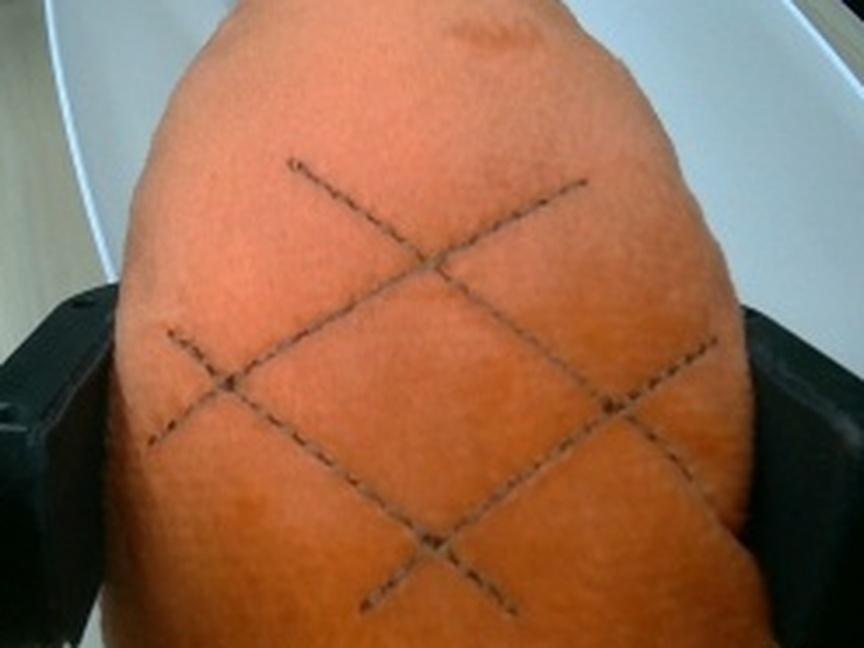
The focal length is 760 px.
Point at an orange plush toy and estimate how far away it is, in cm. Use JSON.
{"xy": [432, 436], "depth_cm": 6.5}
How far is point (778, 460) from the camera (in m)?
0.07
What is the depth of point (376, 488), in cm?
6.4
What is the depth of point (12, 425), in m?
0.06
